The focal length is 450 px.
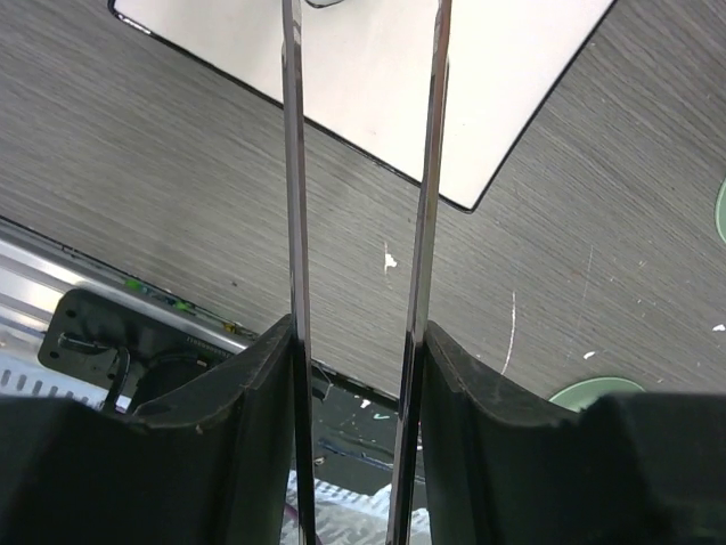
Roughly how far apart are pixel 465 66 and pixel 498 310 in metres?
0.175

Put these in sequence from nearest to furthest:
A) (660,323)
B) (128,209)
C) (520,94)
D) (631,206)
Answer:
(520,94) → (128,209) → (631,206) → (660,323)

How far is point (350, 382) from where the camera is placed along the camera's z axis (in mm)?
357

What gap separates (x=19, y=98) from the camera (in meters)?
0.241

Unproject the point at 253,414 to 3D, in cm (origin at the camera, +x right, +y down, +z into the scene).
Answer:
(-2.0, 2.5, 8.0)

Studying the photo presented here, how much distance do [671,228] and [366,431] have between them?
0.920 feet

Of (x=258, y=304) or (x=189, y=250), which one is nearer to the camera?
(x=189, y=250)

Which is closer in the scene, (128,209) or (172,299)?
(128,209)

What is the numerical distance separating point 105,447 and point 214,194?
0.253 meters

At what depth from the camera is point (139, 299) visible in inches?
12.06

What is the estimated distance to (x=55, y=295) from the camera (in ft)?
0.981

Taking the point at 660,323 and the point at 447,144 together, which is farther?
the point at 660,323

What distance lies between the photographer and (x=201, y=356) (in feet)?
1.052

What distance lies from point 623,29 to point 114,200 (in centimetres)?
31.2

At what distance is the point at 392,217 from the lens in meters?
0.290

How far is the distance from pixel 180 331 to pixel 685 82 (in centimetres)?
36.1

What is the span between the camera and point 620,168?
11.23 inches

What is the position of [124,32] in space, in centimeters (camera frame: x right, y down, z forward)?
(-12.3, -12.4, 23.0)

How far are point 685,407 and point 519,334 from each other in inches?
12.87

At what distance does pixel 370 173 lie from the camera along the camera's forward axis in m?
0.275

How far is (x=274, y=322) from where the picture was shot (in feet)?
1.059

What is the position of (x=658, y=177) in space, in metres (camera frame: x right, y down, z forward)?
(0.193, -0.062, 0.290)

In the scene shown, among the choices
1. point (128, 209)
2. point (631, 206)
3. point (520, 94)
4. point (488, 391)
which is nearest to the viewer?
point (488, 391)
